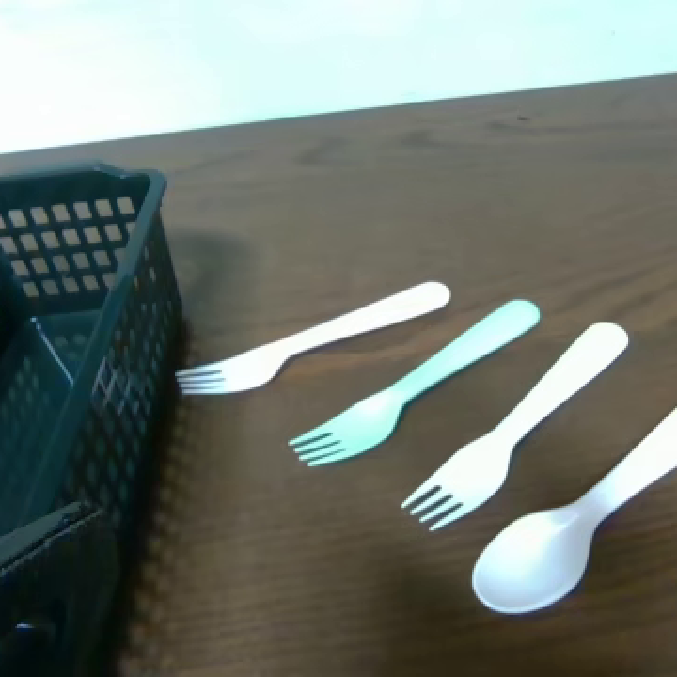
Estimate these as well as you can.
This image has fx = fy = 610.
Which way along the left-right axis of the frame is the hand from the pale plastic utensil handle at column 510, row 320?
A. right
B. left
B
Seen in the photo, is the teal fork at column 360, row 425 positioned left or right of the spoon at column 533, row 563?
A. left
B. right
A
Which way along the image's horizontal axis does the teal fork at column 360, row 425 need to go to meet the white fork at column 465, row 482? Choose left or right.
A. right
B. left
A
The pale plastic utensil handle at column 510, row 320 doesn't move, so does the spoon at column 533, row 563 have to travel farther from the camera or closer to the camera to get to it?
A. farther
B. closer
A
